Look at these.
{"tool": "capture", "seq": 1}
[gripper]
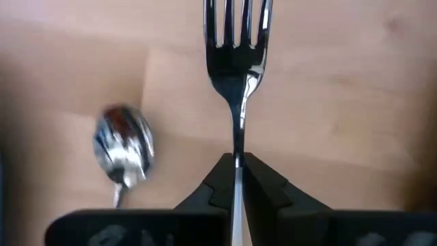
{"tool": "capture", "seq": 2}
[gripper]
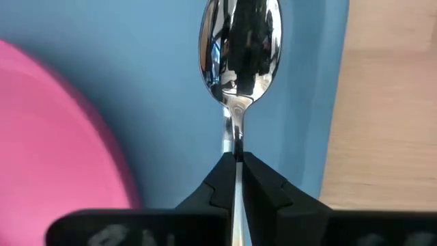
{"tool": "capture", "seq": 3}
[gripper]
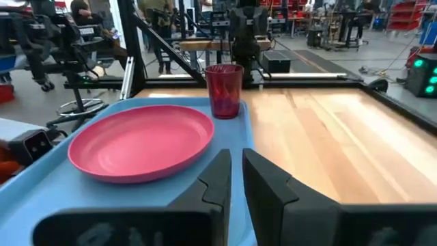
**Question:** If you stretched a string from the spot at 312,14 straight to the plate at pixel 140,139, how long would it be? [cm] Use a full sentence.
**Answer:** The spot at 312,14 and the plate at pixel 140,139 sit about 545.0 centimeters from each other.

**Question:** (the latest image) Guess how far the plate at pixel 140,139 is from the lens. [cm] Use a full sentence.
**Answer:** The z-distance from the camera to the plate at pixel 140,139 is 43.5 centimeters.

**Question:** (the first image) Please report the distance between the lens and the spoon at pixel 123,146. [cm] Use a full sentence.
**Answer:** The distance from the camera to the spoon at pixel 123,146 is 11.4 centimeters.

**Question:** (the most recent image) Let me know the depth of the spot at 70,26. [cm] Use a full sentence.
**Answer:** Measured from the camera, the spot at 70,26 is 73.1 centimeters away.

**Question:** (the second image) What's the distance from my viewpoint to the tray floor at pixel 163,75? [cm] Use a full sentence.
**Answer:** The tray floor at pixel 163,75 lies at roughly 14.7 centimeters from the camera.

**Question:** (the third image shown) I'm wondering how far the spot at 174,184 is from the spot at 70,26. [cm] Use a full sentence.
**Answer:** Taking depth into account, the spot at 70,26 and the spot at 174,184 are 71.6 centimeters apart.

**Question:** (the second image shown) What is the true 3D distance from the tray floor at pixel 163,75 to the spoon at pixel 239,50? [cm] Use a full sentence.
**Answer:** The distance separating the tray floor at pixel 163,75 and the spoon at pixel 239,50 is roughly 7.0 centimeters.

